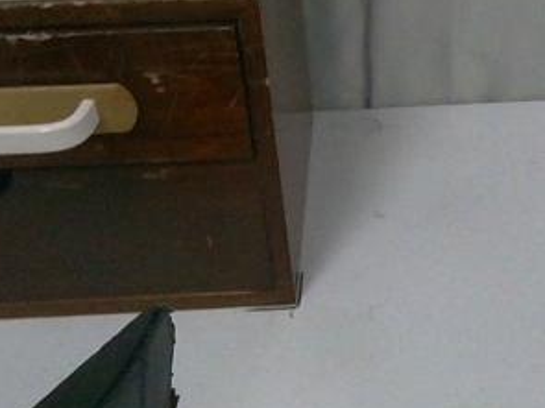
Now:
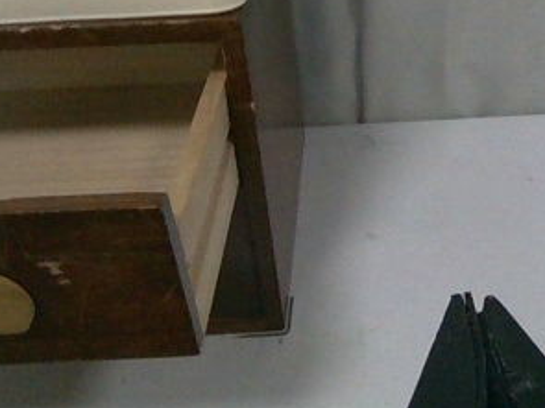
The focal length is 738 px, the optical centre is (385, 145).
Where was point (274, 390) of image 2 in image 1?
[285, 361]
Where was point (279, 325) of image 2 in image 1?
[290, 300]
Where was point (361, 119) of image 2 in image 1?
[368, 103]
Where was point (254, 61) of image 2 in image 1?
[268, 39]
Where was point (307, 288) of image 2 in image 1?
[316, 265]
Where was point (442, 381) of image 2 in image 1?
on the gripper
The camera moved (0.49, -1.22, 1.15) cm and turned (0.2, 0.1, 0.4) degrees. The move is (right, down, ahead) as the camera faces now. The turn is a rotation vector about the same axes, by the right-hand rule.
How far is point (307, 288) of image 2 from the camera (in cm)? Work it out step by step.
Same point in image 1: (316, 265)
Lens distortion: small
Without the rotation = (316, 265) rotated by (-0.2, -0.1, -0.4) degrees = (316, 268)
Shift in y = 268 - 288 = -20 px
Pixels from centre = 268 - 145 = 123 px
Depth = (focal length · move down - pixels from centre · move ahead) / shift = (738 · (-1.22) - 123 · 1.15) / (-20) = (-900.36 - 141.45) / (-20) = -1041.81 / (-20) = 52.1 cm
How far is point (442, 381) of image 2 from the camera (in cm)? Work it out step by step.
Same point in image 1: it moves with the camera, so can't triangulate
Depth by eye ≈ 8.0 cm
